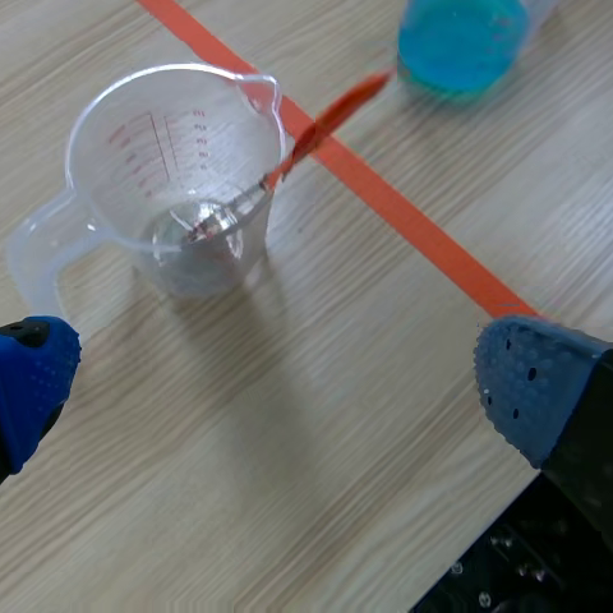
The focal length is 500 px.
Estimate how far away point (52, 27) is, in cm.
35.9
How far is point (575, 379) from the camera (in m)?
0.081
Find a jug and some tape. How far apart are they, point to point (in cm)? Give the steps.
Jug: pixel (176, 179), depth: about 28.8 cm
Tape: pixel (400, 217), depth: about 29.2 cm
Gap across the image: about 13.1 cm
Depth gap = 29.2 - 28.8 = 0.4 cm
Straight-line distance = sqrt(gap across the image^2 + depth gap^2) = sqrt(13.1^2 + 0.4^2) = 13.1 cm
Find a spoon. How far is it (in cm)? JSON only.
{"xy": [317, 128], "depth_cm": 31.3}
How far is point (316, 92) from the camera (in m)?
0.328
